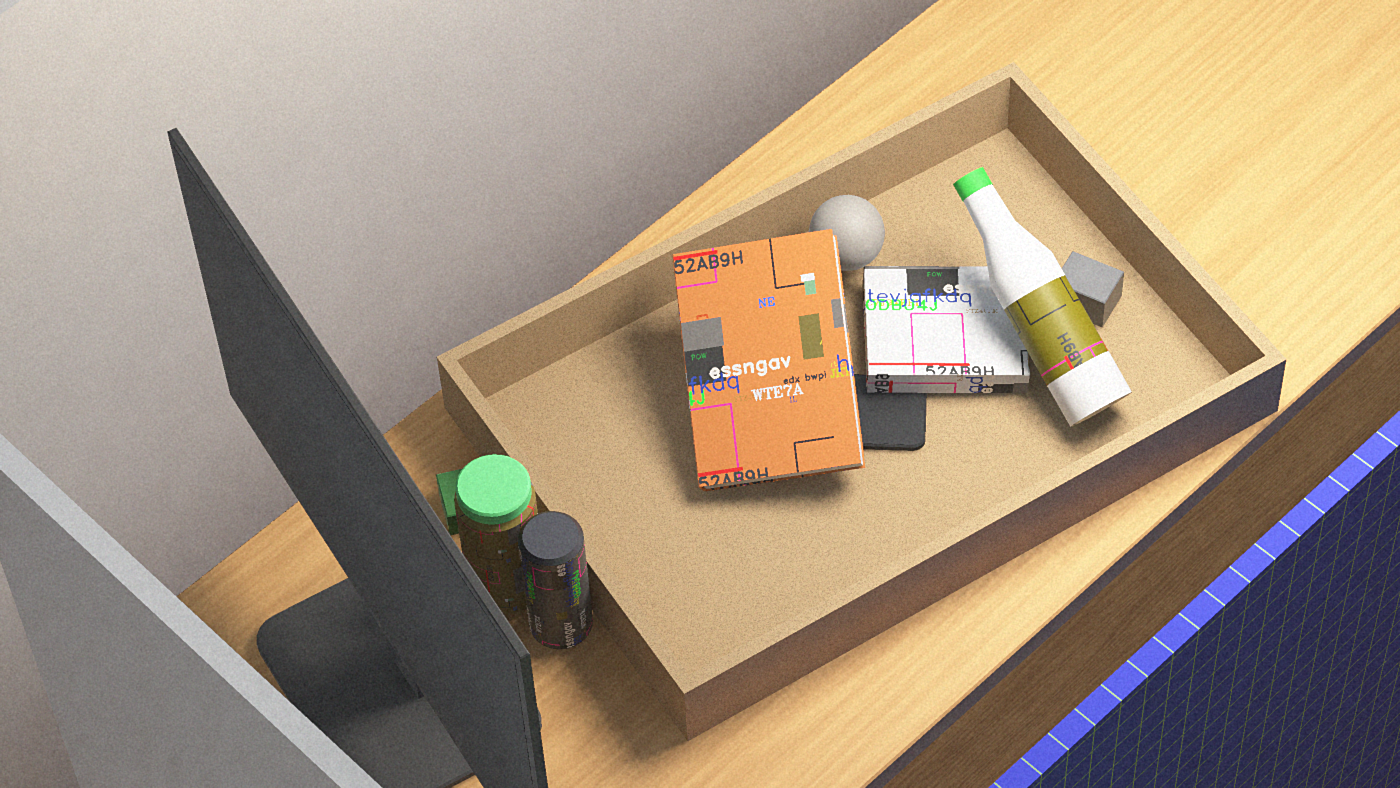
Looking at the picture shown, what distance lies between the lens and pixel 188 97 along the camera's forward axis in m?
3.14

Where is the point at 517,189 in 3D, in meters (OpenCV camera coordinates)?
(-0.187, -0.210, 3.636)

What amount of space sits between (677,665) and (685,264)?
1.263 ft

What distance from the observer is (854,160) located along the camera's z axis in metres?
3.14

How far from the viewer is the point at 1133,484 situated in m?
3.00

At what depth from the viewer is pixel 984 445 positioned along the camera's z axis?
303.9cm

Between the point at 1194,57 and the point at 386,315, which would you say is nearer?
the point at 1194,57

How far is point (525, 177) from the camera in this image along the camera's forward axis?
3.63 metres

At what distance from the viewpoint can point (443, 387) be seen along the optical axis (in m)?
3.05

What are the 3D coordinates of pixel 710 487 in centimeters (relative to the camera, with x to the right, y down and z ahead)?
(0.9, 8.0, 301.6)

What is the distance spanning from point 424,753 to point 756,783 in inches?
10.63

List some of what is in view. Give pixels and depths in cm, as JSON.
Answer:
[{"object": "can", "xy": [555, 579], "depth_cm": 284.5}, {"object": "jar", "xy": [495, 524], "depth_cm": 285.2}]

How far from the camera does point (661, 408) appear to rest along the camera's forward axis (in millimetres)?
3073

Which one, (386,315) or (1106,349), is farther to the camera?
(386,315)

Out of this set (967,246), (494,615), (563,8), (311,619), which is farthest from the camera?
(563,8)

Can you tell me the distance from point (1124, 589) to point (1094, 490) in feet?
2.91

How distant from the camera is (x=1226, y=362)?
3069mm

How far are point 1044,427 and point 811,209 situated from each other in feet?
0.98
